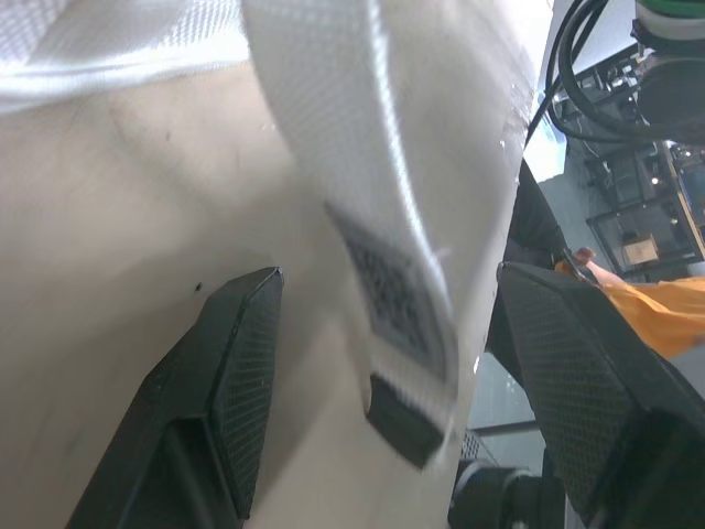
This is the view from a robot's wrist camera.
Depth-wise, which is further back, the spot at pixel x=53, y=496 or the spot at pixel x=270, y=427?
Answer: The spot at pixel x=270, y=427
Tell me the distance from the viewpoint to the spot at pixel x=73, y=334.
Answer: Approximately 73 mm
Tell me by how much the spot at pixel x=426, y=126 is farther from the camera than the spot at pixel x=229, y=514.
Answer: Approximately 133 mm
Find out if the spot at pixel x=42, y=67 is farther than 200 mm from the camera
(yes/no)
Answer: No
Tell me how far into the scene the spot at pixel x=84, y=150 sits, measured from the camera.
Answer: Approximately 81 mm
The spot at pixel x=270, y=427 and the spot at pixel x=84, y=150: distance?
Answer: Approximately 67 mm
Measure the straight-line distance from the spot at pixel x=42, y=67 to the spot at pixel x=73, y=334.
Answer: Approximately 49 mm
